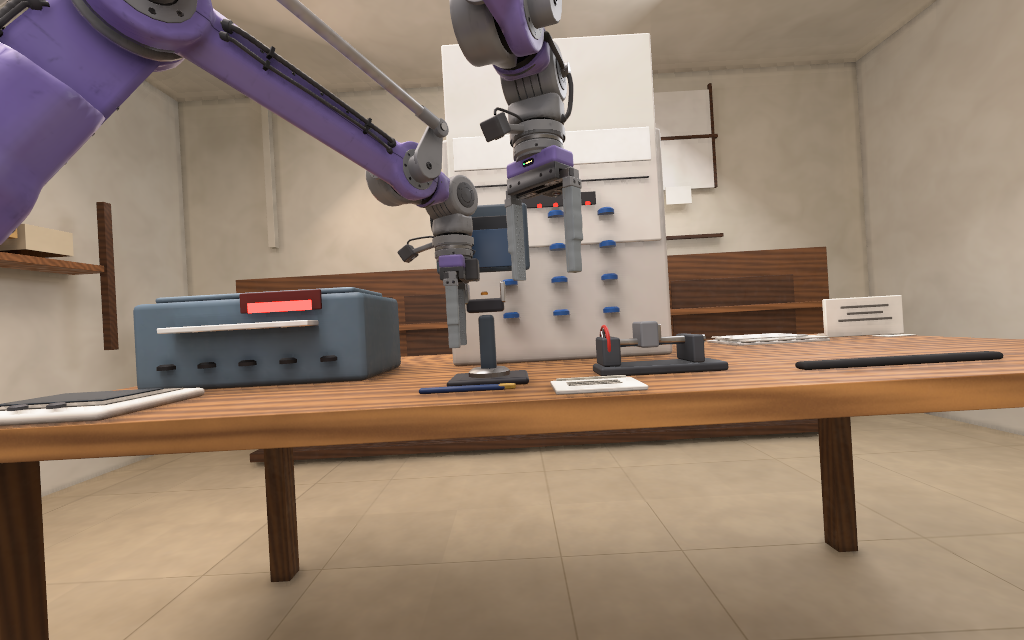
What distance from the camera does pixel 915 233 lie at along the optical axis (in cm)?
326.6

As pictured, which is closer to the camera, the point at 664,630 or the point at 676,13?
the point at 664,630

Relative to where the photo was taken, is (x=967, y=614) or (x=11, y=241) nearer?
(x=967, y=614)

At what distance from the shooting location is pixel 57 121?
333 mm

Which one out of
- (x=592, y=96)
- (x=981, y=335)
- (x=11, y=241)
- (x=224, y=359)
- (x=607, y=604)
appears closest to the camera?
(x=224, y=359)

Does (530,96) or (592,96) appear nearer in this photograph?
(530,96)

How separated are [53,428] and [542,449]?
255.9 centimetres

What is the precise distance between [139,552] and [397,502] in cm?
106.1

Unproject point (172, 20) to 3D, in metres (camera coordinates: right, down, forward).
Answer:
(-0.309, -0.273, 0.386)

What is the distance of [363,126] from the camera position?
54.4cm

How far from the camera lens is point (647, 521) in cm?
181.7

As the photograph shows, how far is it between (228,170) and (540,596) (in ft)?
13.690

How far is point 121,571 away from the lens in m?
1.654

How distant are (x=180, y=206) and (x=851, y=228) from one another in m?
5.901

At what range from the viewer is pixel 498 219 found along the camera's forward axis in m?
0.807

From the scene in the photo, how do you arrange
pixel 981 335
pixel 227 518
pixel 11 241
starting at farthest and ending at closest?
pixel 981 335, pixel 11 241, pixel 227 518

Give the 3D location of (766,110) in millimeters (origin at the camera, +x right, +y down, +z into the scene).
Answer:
(2241, -1845, 3730)

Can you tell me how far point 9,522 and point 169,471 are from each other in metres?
2.729

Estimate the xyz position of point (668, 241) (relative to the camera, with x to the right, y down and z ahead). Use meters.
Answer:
(1.379, -0.692, 3.731)

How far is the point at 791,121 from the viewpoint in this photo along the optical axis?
3728 mm

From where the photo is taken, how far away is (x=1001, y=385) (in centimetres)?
60.8

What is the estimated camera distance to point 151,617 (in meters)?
1.368

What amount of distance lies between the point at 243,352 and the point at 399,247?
2921 millimetres
